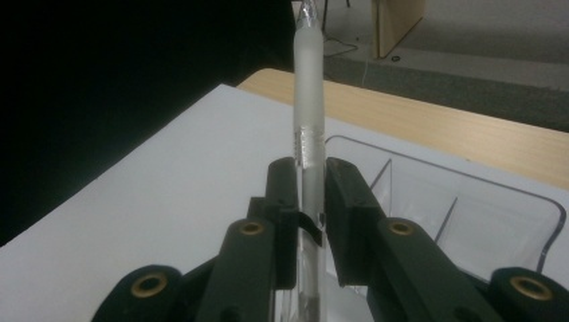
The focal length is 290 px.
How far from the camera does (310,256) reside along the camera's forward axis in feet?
0.281

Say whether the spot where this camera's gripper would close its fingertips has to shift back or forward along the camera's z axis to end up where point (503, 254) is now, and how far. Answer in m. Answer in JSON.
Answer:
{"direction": "forward", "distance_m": 0.109}

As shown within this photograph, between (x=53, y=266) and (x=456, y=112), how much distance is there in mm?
506

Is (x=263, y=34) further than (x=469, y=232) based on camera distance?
Yes

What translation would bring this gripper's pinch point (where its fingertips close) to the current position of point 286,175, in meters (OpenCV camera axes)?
(-0.008, -0.002, -0.023)

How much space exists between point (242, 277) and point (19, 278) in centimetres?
40.0

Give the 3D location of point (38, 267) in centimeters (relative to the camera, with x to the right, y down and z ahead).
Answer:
(-27.3, 11.8, 32.1)

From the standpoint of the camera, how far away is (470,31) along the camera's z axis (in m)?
1.689

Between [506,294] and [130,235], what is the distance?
13.69 inches

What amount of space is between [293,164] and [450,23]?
7.126 ft

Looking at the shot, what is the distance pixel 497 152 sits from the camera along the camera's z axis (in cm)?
30.9

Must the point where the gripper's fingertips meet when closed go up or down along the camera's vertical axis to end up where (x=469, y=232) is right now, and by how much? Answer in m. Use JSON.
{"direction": "down", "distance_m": 0.053}

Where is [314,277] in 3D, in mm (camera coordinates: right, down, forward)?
(9, 33, 84)

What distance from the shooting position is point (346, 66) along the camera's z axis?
5.696 ft

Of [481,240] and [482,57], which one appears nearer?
[481,240]

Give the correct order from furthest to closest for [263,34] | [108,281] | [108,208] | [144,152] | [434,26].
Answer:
[434,26]
[263,34]
[144,152]
[108,208]
[108,281]

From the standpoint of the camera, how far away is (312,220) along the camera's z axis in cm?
8.8

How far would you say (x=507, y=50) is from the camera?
58.73 inches

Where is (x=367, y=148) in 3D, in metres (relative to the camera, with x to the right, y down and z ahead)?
(0.094, -0.014, 0.331)

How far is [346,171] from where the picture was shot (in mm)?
91

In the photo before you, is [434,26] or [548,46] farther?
[434,26]

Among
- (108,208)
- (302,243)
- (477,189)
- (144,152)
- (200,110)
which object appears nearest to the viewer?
(302,243)

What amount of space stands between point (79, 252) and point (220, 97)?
0.957 ft

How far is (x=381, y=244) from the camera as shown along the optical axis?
6.4 centimetres

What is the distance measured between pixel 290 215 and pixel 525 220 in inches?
10.03

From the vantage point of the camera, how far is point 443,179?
280 mm

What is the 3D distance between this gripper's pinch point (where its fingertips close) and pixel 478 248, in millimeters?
196
